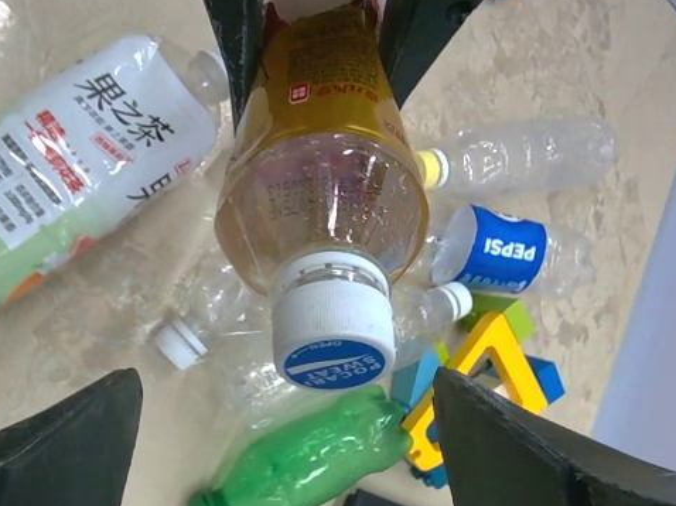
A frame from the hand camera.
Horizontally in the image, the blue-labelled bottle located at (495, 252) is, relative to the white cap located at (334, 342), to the right.
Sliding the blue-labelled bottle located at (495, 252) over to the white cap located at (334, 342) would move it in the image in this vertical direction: down.
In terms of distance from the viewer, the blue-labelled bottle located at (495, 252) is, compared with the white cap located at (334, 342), farther.
